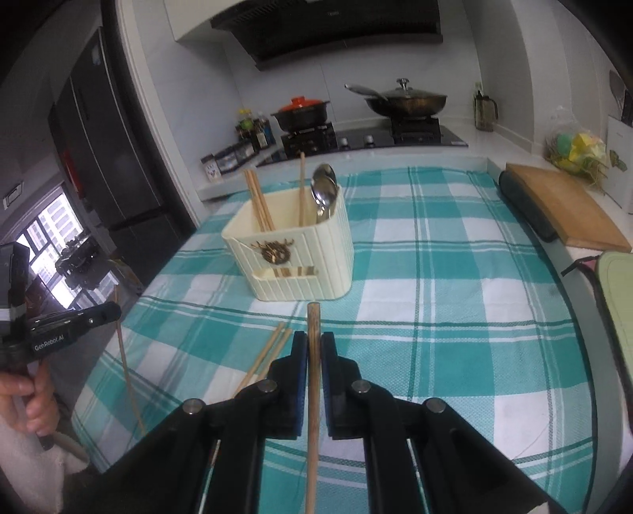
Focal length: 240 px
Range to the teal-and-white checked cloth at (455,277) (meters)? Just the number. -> 0.312
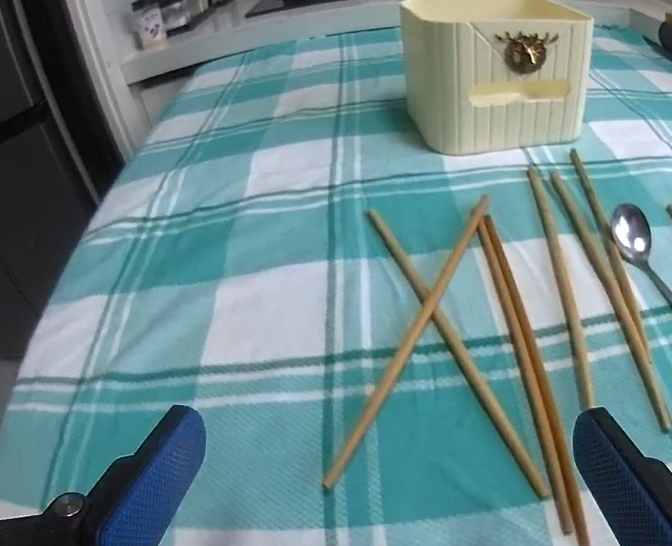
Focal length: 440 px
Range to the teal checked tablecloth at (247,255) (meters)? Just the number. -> 0.321
